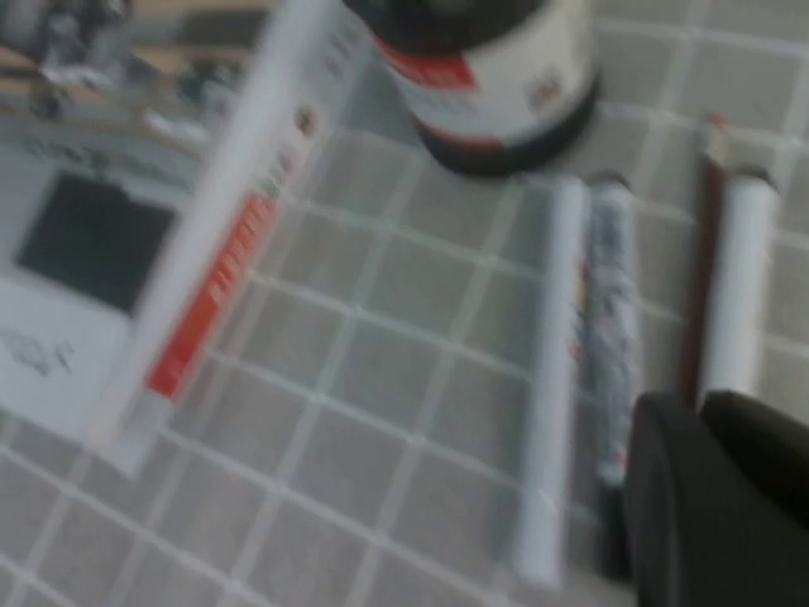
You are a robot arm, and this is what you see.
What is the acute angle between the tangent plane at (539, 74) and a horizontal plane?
~86 deg.
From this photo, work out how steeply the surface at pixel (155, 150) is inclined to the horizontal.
~0 deg.
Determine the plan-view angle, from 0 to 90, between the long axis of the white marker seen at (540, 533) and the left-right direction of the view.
~81 deg.
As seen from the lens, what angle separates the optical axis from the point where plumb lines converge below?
~29 deg.
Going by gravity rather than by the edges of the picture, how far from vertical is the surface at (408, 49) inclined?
~4 deg.
